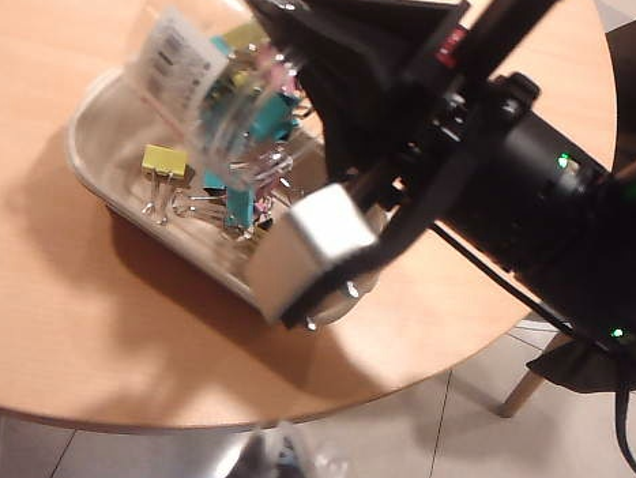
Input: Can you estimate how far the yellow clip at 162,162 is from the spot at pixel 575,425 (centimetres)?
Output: Around 114.3 cm.
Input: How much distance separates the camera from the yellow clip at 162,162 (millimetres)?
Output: Around 378 mm.
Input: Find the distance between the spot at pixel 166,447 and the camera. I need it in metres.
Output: Around 1.054 m.
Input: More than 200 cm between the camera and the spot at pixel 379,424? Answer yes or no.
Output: No.
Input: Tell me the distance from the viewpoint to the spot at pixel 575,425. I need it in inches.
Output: Around 49.2 in.
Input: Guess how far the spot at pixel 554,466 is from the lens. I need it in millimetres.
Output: Around 1200 mm.
